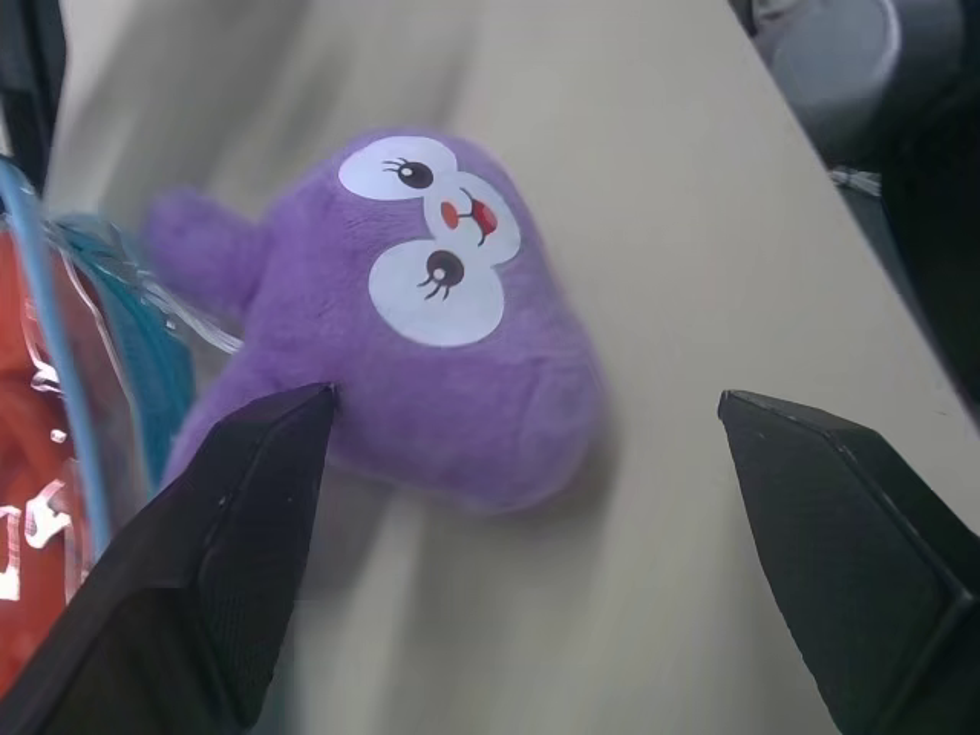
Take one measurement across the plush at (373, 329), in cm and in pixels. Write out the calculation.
Physical size ≈ 7.4 cm
Edges: (355, 140), (388, 477)
Size in the image = √((388 − 355)² + (477 − 140)²) = 339 px
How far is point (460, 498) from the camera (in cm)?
12.0
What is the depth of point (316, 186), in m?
0.126
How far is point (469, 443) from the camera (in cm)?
11.1
